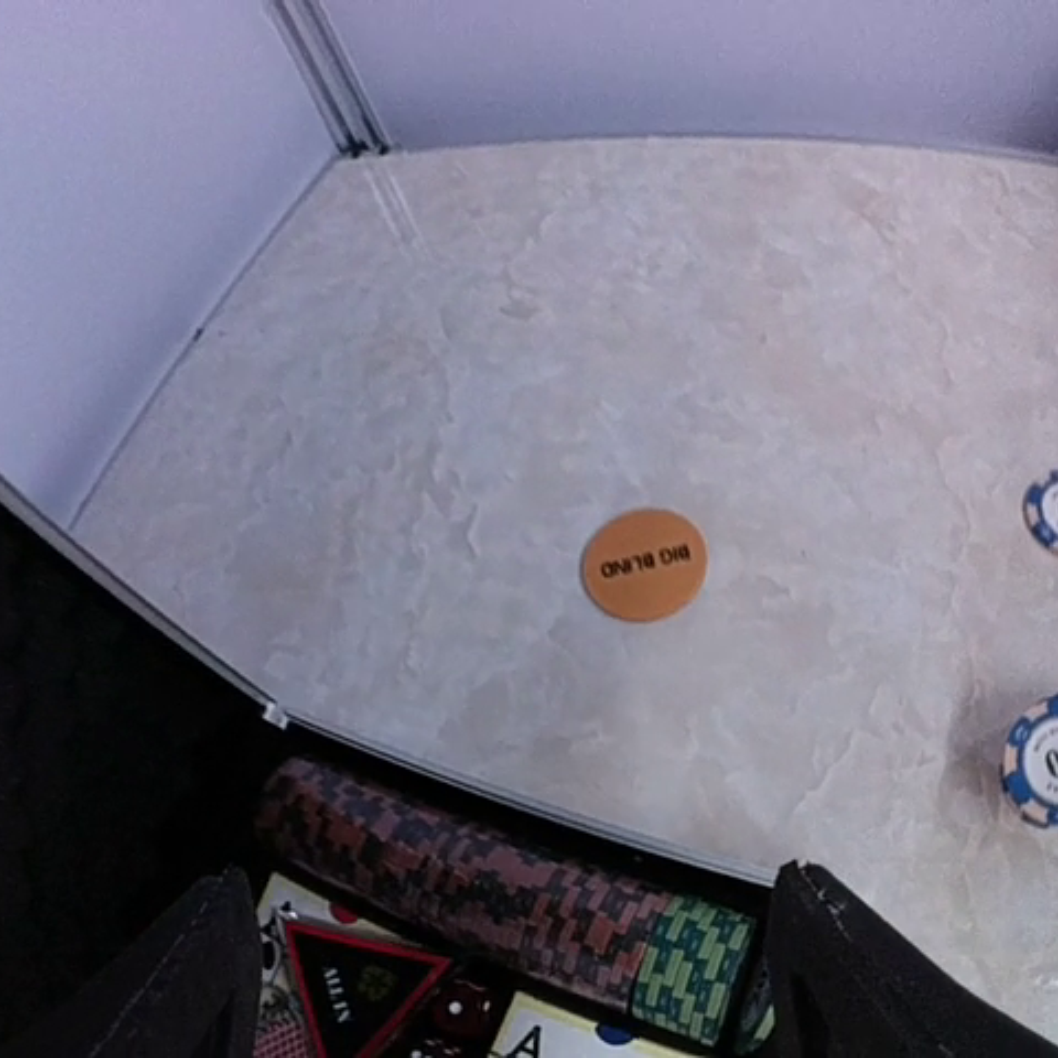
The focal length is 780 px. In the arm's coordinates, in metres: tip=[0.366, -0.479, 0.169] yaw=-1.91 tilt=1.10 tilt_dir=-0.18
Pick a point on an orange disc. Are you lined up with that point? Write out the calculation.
Orange disc: at (646, 560)
Spot straight below the gripper: (640, 958)
Gap right in the picture ≈ 0.010 m
Gap up in the picture ≈ 0.149 m
Picture right, in the arm's axes = (cos(yaw), sin(yaw)) = (cos(-1.91), sin(-1.91)) = (-0.333, -0.943)
Picture up, in the arm's axes = (-sin(yaw), cos(yaw)) = (0.943, -0.333)
Move = gap right · picture right + gap up · picture up = 0.010 · (-0.333, -0.943) + 0.149 · (0.943, -0.333) = (0.137, -0.059) m
Target = tip + move = (0.366, -0.479) + (0.137, -0.059) = (0.503, -0.538) m
Length of the move = √(0.137² + (-0.059)²) = 0.149 m
Lined up (within 0.02 m)? 0.149 ≥ 0.02, so no
